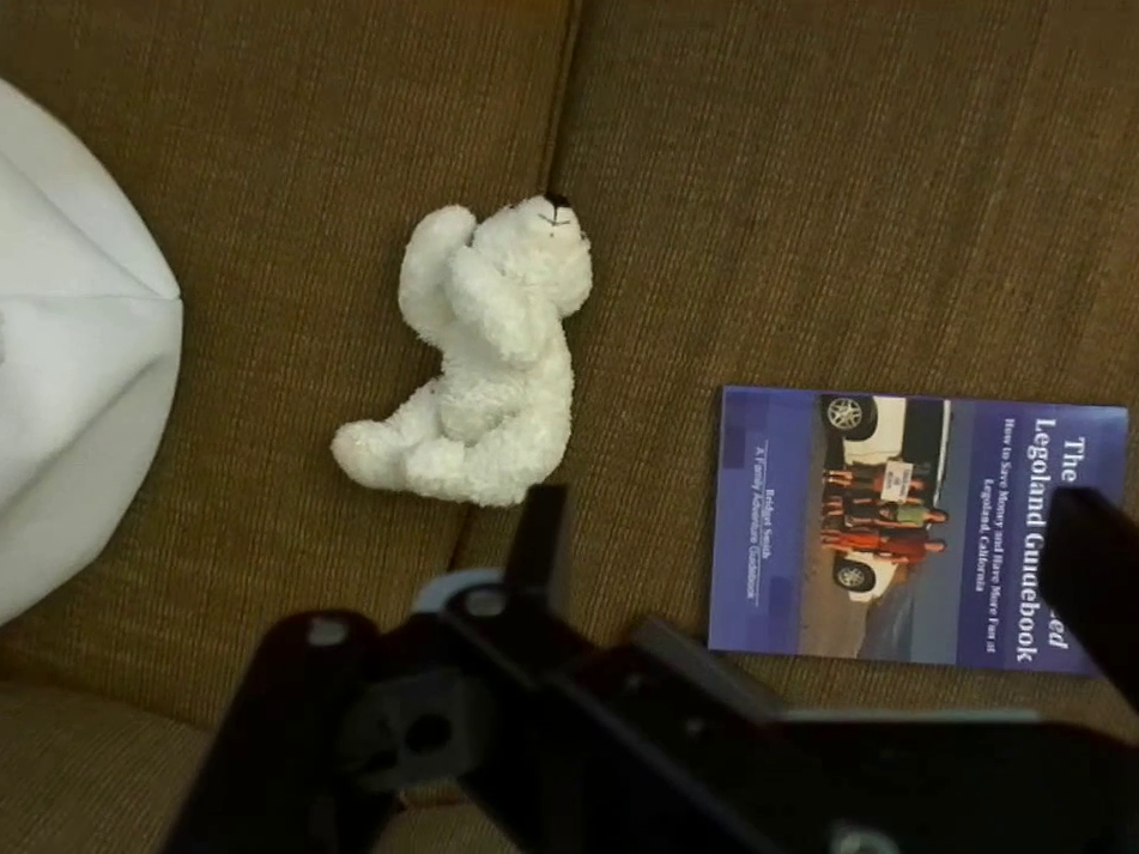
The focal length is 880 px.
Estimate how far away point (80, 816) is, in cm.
43.8
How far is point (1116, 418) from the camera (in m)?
0.494
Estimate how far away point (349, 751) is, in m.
0.094
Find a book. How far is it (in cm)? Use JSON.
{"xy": [883, 490], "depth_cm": 50.2}
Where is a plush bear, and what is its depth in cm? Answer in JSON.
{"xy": [467, 444], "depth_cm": 48.3}
